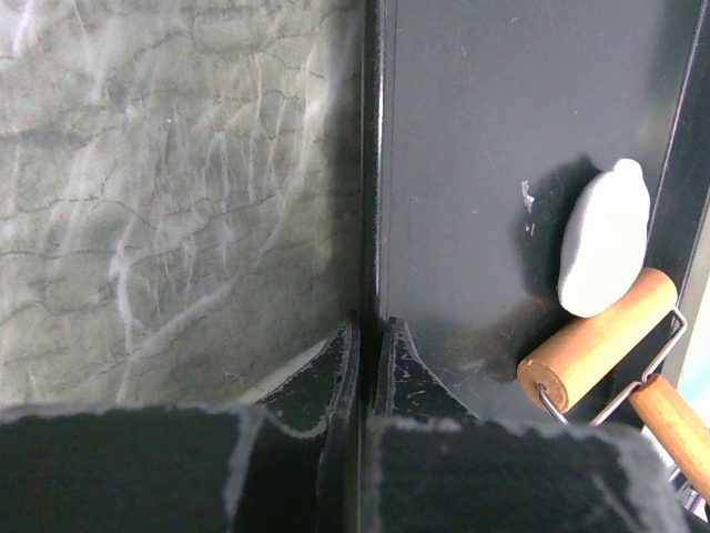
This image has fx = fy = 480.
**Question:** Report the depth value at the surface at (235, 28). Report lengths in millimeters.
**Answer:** 112 millimeters.

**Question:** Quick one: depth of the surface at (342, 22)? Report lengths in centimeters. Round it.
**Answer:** 13 centimeters.

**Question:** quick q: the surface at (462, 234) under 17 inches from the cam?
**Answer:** Yes.

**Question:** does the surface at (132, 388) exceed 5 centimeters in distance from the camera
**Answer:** Yes.

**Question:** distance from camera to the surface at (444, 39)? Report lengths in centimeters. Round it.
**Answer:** 14 centimeters.

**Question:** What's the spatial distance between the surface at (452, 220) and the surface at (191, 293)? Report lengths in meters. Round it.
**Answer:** 0.09 meters.

